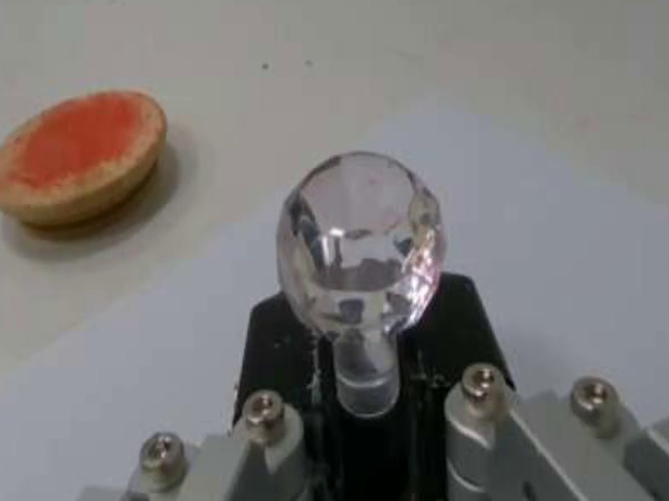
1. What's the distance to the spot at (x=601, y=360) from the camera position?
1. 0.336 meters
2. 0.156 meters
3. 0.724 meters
2.
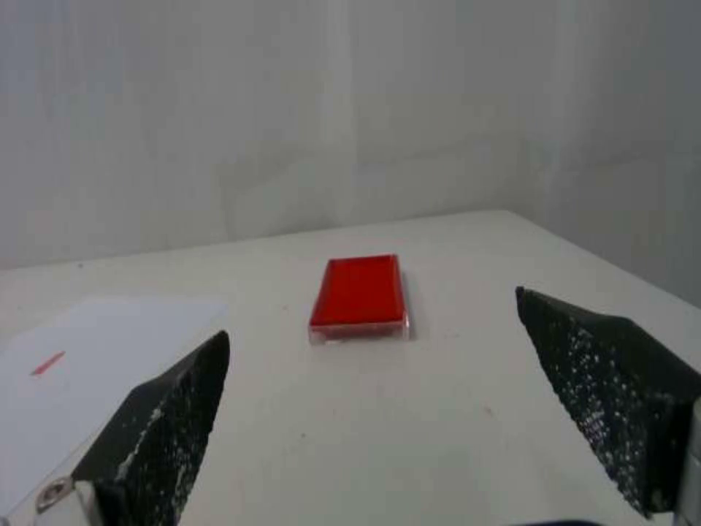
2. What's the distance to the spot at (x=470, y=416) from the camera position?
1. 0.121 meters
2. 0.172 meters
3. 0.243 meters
3.
